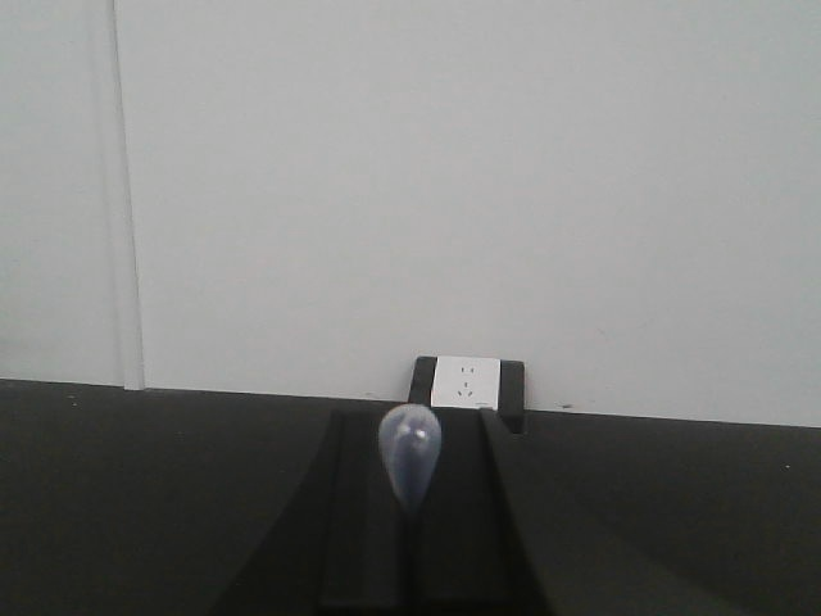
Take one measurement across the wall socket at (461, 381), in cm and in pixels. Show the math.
True span ≈ 8.6 cm
Edges: (433, 381), (498, 383)
Span in pixels = sqrt((498 - 433)^2 + (383 - 381)^2) = 65 px
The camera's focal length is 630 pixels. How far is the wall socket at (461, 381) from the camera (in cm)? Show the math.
Depth = focal length * true span / span in pixels = 630 * 8.6 / 65 = 83.4 cm
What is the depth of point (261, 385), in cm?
93.6
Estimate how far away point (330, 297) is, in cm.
89.3
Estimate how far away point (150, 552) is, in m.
0.55
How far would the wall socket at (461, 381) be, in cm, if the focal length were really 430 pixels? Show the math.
Depth = focal length * true span / span in pixels = 430 * 8.6 / 65 = 56.9 cm
